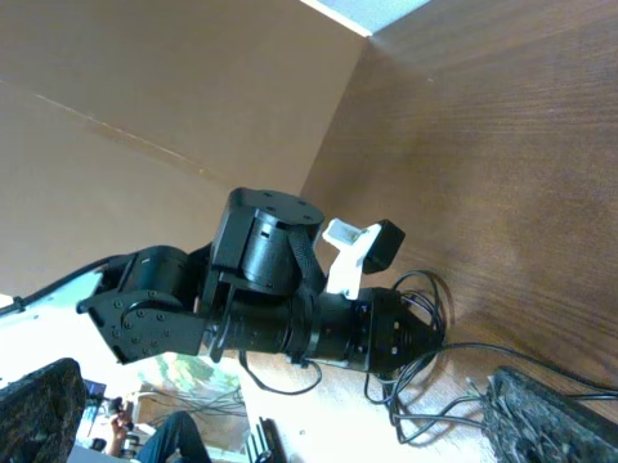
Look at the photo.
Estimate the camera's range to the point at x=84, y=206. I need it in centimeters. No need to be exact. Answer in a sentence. The range from the camera to the point at x=84, y=206 is 83 cm.
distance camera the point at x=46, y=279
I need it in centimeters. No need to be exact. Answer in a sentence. The point at x=46, y=279 lies at roughly 84 cm from the camera.
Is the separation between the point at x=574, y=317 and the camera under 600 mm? Yes
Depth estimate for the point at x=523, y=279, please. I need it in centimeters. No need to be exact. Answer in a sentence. From where the picture was taken, the point at x=523, y=279 is about 34 cm away.
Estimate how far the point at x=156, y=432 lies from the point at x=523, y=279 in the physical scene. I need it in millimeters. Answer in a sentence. The vector from the point at x=523, y=279 to the point at x=156, y=432 has a length of 1736 mm.
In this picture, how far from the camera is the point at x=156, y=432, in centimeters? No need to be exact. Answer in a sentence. The camera sees the point at x=156, y=432 at a depth of 167 cm.
